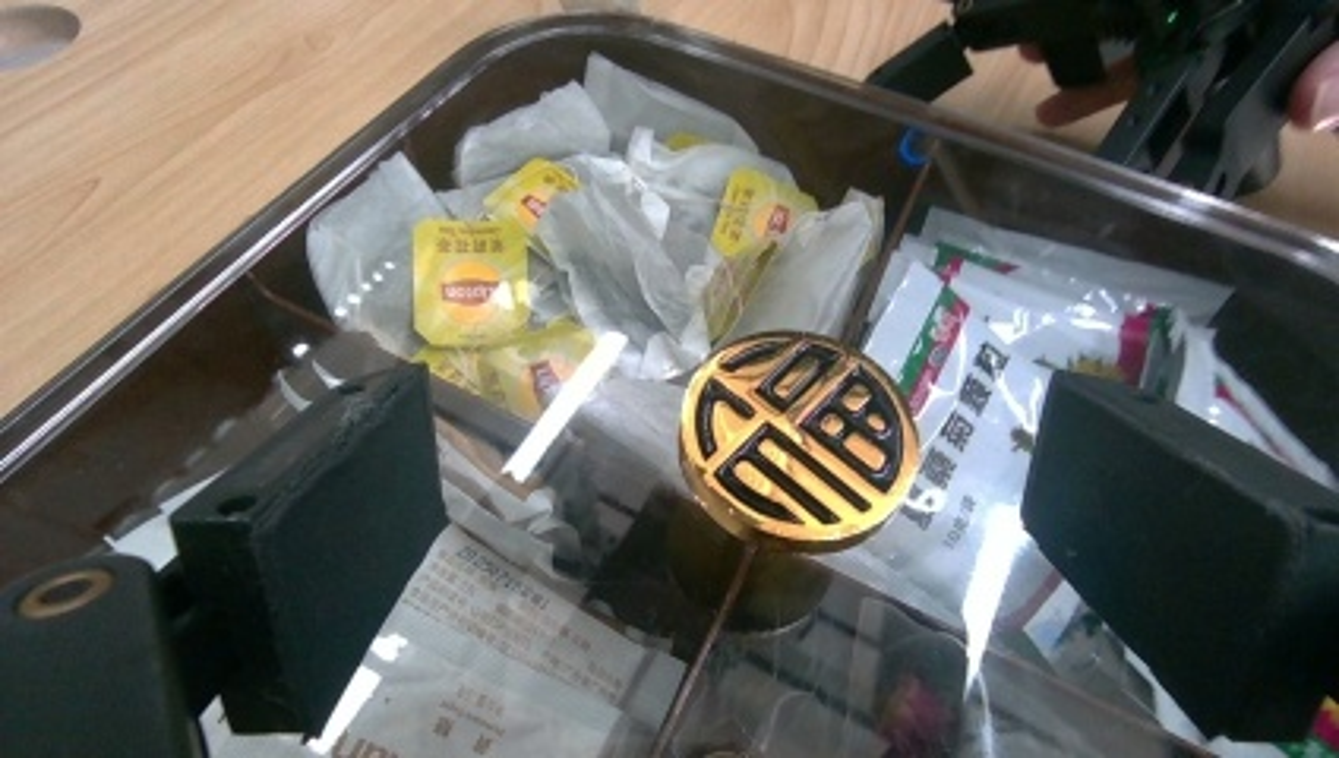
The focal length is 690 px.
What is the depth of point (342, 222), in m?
0.160
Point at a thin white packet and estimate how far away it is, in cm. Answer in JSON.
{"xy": [554, 127], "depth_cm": 20.2}
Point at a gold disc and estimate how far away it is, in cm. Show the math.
Location: (797, 427)
Endpoints: (680, 442), (917, 442)
Apparent size = 917 − 680 = 237 px
Actual size ≈ 3.2 cm
Distance = focal length × actual size ÷ apparent size = 690 × 3.2 ÷ 237 = 9.3 cm
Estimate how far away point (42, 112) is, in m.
0.262
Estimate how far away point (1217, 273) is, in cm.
17.1
